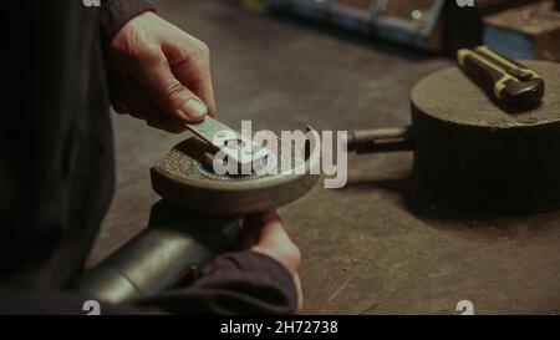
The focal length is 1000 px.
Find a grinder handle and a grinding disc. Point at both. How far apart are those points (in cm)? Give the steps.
Grinder handle: at (161, 254), depth ≈ 77.3 cm
Grinding disc: at (227, 189), depth ≈ 77.4 cm
Difference in the image plane ≈ 7.1 cm
Depth difference = 77.4 − 77.3 = 0.1 cm
Distance = √(difference in the image plane² + depth difference²) = √(7.1² + 0.1²) = 7.1 cm
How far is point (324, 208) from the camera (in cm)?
109.9
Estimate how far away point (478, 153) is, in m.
0.98
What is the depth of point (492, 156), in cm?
97.5
